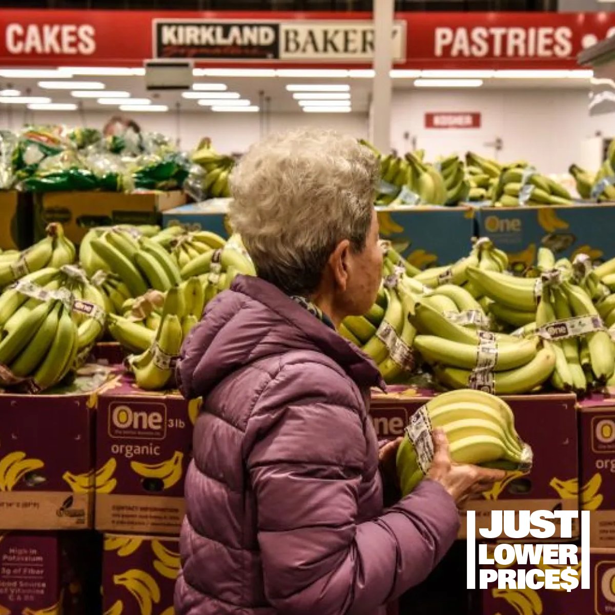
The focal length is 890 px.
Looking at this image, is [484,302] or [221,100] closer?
[484,302]

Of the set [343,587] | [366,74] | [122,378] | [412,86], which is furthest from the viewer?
[412,86]

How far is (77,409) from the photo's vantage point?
1.98m

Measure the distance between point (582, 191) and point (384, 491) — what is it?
352cm

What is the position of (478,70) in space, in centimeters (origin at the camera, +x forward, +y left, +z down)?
(954, -183, -253)

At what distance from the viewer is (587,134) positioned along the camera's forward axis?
585 inches

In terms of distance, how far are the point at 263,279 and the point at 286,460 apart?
0.32 meters

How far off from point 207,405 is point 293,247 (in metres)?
0.30

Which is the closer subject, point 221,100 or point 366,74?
point 366,74

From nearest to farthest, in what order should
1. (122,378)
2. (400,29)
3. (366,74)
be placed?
(122,378) → (400,29) → (366,74)

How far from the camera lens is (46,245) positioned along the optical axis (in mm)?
2705

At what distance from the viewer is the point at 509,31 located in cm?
895

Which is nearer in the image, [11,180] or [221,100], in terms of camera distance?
[11,180]

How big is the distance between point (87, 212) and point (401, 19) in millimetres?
6147

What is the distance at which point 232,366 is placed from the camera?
1379 mm

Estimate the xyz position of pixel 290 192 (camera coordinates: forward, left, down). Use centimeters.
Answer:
(136, 3, -17)

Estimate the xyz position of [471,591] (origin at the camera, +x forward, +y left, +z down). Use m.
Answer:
(2.01, -0.37, 0.64)

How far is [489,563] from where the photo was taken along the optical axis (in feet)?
6.29

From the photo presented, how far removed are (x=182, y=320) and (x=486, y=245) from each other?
100 cm

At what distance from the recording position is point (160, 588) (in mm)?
1995

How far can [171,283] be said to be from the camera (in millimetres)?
2646

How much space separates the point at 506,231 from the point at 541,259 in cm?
130

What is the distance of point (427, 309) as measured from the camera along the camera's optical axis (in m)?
2.00
